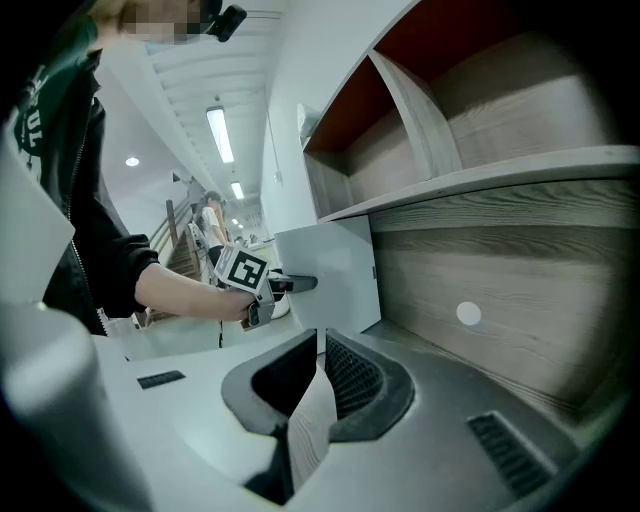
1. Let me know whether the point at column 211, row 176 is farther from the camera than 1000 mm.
Yes.
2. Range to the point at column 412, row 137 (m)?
0.123
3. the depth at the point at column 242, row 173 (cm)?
307.4
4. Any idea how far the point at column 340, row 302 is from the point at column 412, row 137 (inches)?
13.9
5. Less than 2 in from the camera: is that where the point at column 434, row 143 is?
No.
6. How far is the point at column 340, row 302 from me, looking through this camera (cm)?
37.2
